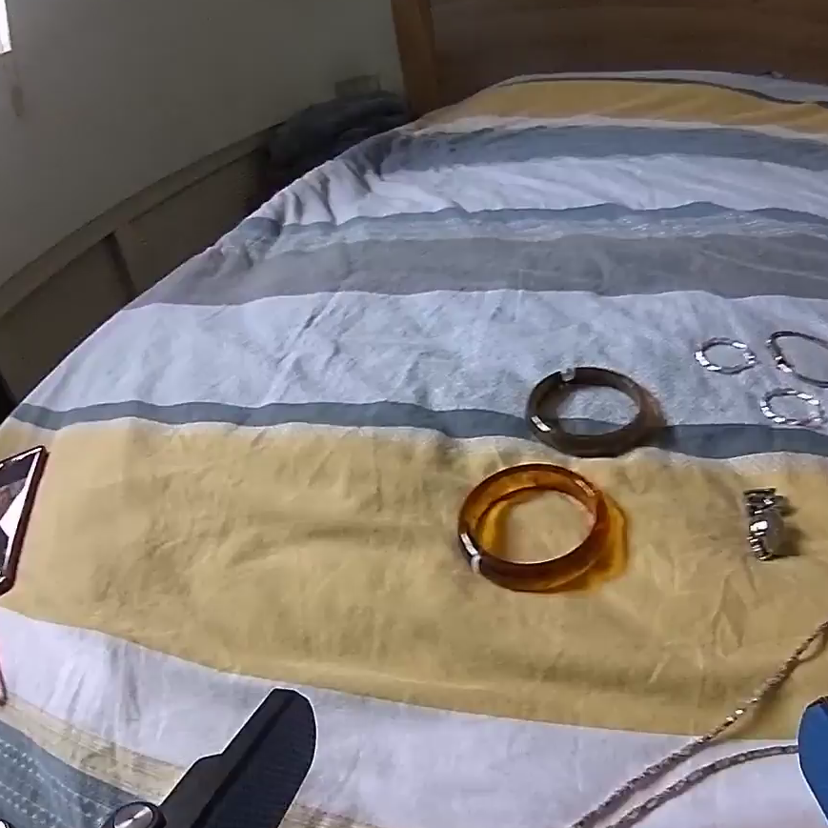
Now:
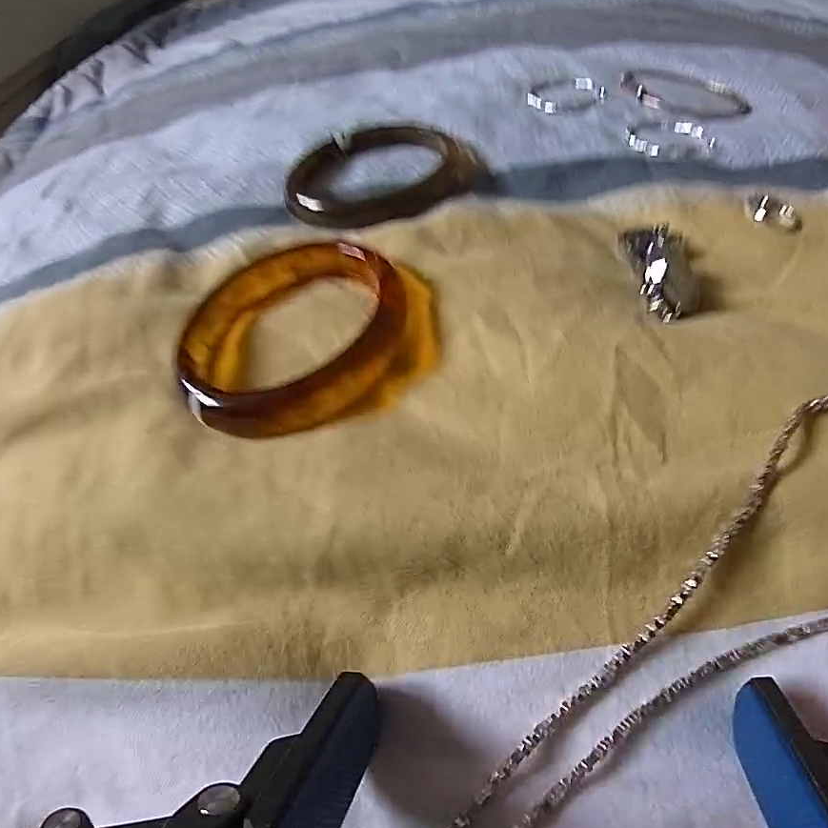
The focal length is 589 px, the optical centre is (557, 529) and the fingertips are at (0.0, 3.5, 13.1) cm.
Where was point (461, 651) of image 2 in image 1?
[616, 723]
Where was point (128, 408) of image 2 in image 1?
[419, 546]
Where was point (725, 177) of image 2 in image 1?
[824, 447]
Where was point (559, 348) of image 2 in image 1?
[693, 574]
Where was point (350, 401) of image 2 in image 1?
[570, 581]
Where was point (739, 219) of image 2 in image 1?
[825, 484]
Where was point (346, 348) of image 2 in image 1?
[572, 549]
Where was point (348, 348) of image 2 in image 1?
[573, 550]
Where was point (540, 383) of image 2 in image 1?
[680, 593]
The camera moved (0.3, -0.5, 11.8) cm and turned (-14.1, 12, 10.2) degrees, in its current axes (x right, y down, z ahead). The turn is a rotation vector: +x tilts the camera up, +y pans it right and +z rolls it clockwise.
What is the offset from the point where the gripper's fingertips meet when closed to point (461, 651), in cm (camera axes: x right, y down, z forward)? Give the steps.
Match in image 1: (616, 723)
Lens distortion: too large to triangulate
Depth by eye ≈ 11.6 cm
Right of the camera = (x − centre x) × depth / focal length = (461 − 557) × 11.6 / 589 = -1.9 cm
Down from the camera = (y − centre y) × depth / focal length = (651 − 529) × 11.6 / 589 = 2.4 cm
From the fingertips = (right, down, depth) − fingertips = (-1.9, 2.4, 11.6) − (0.0, 3.5, 13.1) = (-1.9, -1.1, -1.5) cm
Between the fingers? maybe
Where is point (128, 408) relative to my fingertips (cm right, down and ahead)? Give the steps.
Match in image 1: (419, 546)
Lens distortion: too large to triangulate
Depth by eye ≈ 14.2 cm
Right of the camera ≈ -13.1 cm
Down from the camera ≈ -3.7 cm
From the fingertips = (right, down, depth) − fingertips = (-13.1, -3.7, 14.2) − (0.0, 3.5, 13.1) = (-13.1, -7.2, 1.1) cm
Between the fingers? no
